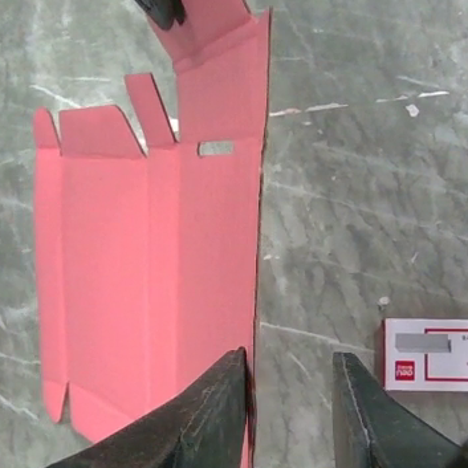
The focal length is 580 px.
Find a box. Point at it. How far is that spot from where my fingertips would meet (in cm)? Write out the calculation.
Where the fingertips would meet: pixel (289, 366), depth ≈ 14.9 cm
Box: pixel (447, 355), depth ≈ 29.4 cm
Ahead = object depth - fingertip depth = 29.4 - 14.9 = 14.5 cm
Right of the fingertips ≈ 7.5 cm
Down from the fingertips ≈ 1.3 cm
Distance = √(ahead² + right² + down²) = √(14.5² + 7.5² + 1.3²) = 16.4 cm
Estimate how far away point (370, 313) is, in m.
0.31
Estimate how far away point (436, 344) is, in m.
0.29
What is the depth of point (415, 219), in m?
0.32
